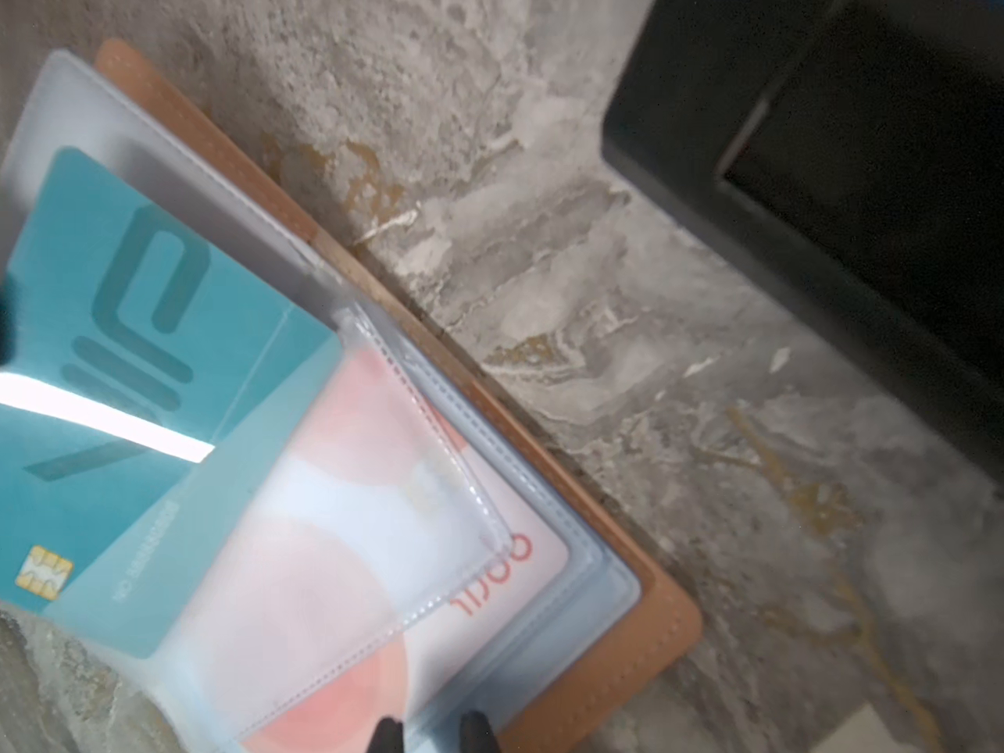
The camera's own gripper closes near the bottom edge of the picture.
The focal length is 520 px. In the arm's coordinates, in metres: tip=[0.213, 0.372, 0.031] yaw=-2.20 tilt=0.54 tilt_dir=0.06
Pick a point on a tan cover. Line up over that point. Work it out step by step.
Tan cover: at (658, 632)
Spot straight below the gripper: (437, 718)
Offset right in the picture ~ 0.039 m
Offset up in the picture ~ 0.020 m
Picture right, in the arm's axes = (cos(yaw), sin(yaw)) = (cos(-2.20), sin(-2.20)) = (-0.589, -0.808)
Picture up, in the arm's axes = (-sin(yaw), cos(yaw)) = (0.808, -0.589)
Move = offset right * picture right + offset up * picture up = 0.039 * (-0.589, -0.808) + 0.020 * (0.808, -0.589) = (-0.007, -0.043) m
Target = tip + move = (0.213, 0.372) + (-0.007, -0.043) = (0.206, 0.329) m
Distance to move = sqrt((-0.007)**2 + (-0.043)**2) = 0.044 m
Already lined up (within 0.02 m)? 0.044 >= 0.02, so no
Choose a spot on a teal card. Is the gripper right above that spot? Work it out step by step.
Teal card: at (105, 452)
Spot straight below the gripper: (437, 718)
Offset right in the picture ~ -0.061 m
Offset up in the picture ~ 0.048 m
Picture right, in the arm's axes = (cos(yaw), sin(yaw)) = (cos(-2.20), sin(-2.20)) = (-0.589, -0.808)
Picture up, in the arm's axes = (-sin(yaw), cos(yaw)) = (0.808, -0.589)
Move = offset right * picture right + offset up * picture up = -0.061 * (-0.589, -0.808) + 0.048 * (0.808, -0.589) = (0.075, 0.021) m
Target = tip + move = (0.213, 0.372) + (0.075, 0.021) = (0.288, 0.393) m
Distance to move = sqrt(0.075**2 + 0.021**2) = 0.078 m
Lined up (within 0.02 m)? 0.078 >= 0.02, so no
